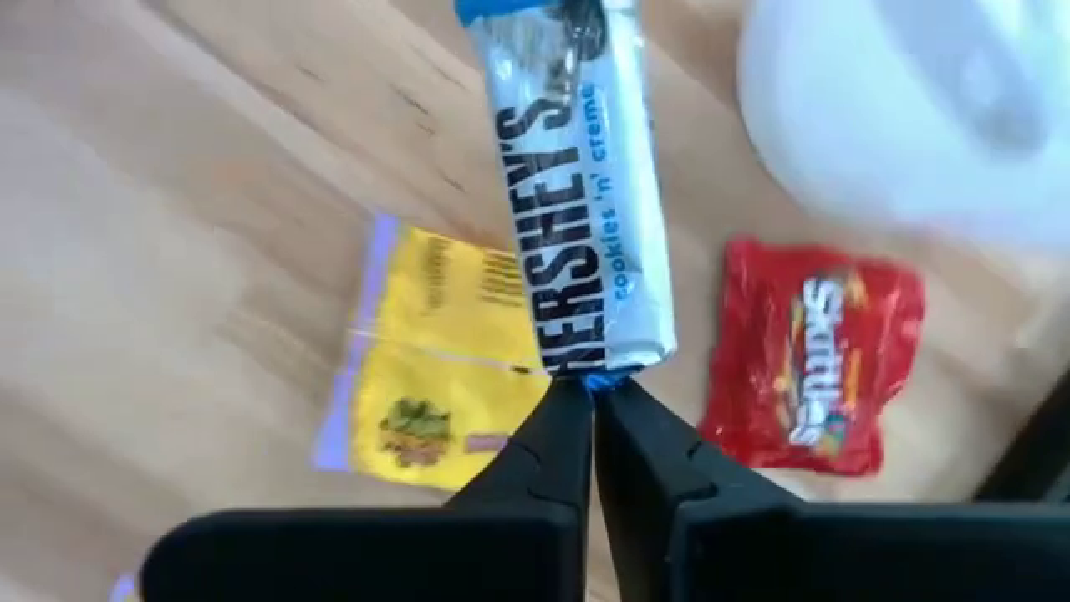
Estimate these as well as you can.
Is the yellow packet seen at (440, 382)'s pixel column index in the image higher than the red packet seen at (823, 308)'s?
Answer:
No.
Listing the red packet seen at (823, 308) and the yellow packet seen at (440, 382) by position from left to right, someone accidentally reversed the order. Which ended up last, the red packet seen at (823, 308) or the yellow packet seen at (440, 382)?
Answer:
The yellow packet.
